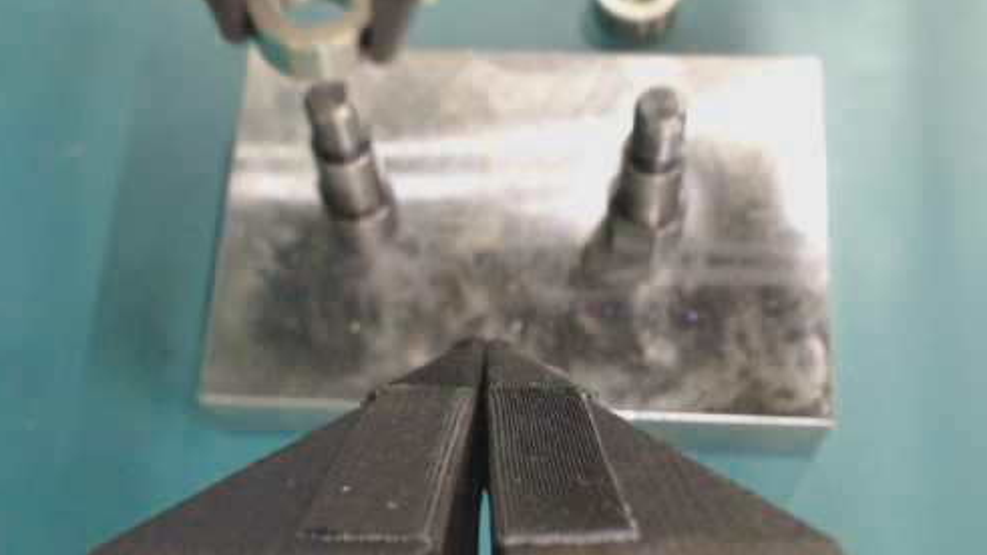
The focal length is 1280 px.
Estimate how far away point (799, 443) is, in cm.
30.1
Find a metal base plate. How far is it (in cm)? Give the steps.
Pixel: (704, 334)
Edge pixels: (221, 237), (824, 252)
Span in the image = sqrt((824 - 221)**2 + (252 - 237)**2) = 603 px
Physical span ~ 14.6 cm
Distance from the camera = focal length * physical span / span in the image = 1280 * 14.6 / 603 = 31.0 cm
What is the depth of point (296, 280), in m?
0.308
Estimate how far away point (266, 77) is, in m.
0.330
